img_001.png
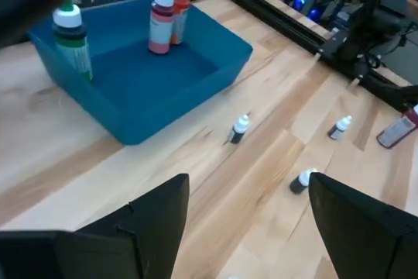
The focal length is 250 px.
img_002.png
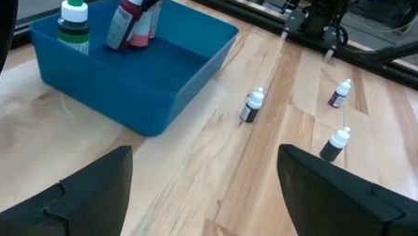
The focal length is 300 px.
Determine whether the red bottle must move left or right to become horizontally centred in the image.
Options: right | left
right
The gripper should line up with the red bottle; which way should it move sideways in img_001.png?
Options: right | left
right
